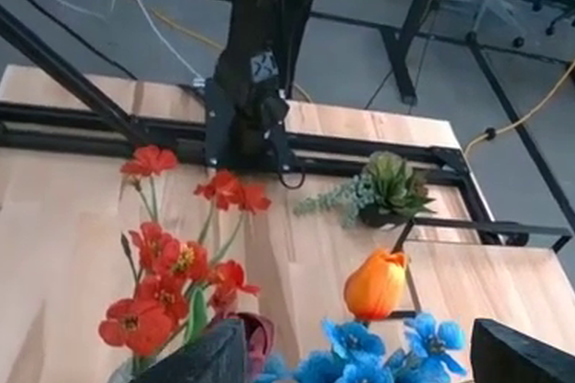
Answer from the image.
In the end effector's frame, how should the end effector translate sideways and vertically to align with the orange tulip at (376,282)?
0.021 meters to the right, 0.062 meters down

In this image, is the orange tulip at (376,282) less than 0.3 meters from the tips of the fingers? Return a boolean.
True

